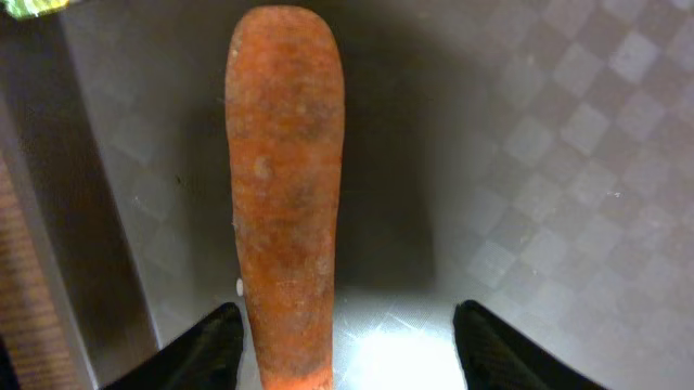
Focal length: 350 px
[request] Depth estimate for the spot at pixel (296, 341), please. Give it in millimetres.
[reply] 90 millimeters
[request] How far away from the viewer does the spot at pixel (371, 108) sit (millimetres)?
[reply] 105 millimeters
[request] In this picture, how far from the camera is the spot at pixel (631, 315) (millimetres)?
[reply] 116 millimeters
